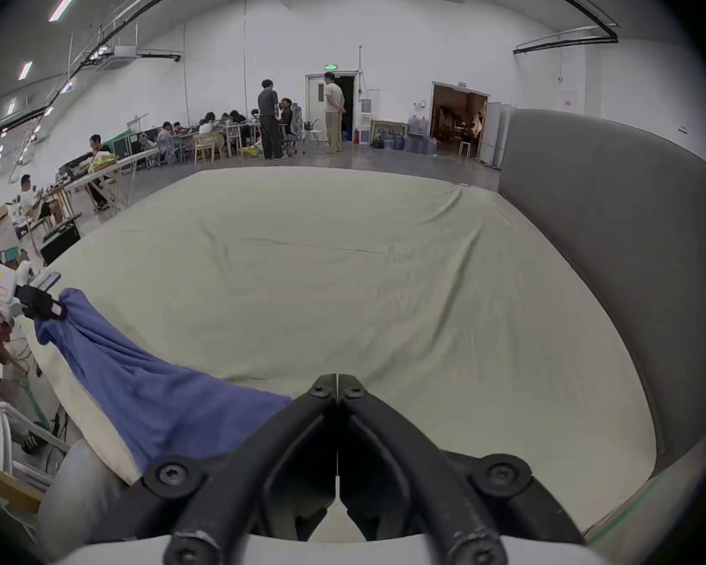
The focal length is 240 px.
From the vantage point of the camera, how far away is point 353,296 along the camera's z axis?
43.9 centimetres

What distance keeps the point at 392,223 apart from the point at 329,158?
4.186m

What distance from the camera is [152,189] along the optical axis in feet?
9.709

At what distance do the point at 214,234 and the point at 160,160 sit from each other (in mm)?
7136

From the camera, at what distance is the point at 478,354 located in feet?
1.128

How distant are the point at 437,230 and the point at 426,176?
335.6 centimetres

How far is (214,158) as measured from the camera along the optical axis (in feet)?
14.450

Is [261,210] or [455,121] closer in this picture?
[261,210]

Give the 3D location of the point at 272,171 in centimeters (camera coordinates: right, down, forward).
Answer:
(-45.4, -62.8, 120.4)

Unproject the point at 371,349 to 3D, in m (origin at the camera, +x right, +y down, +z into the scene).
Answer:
(0.028, 0.101, 0.349)

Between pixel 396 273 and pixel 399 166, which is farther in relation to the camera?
pixel 399 166

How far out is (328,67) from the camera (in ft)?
15.326

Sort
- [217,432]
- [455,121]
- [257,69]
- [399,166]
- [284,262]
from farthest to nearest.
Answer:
[455,121] → [257,69] → [399,166] → [284,262] → [217,432]

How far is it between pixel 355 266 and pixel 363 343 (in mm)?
199

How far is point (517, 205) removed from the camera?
3.079 ft

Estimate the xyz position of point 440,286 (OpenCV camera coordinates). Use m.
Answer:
(0.180, 0.010, 0.471)

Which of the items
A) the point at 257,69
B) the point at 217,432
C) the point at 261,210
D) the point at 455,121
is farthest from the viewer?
the point at 455,121

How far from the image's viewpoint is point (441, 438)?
0.804ft

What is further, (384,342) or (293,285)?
(293,285)

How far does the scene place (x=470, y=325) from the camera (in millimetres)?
391

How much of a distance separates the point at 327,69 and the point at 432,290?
720.2 cm

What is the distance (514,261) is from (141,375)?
0.851 m

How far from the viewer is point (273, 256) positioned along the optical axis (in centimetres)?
52.8
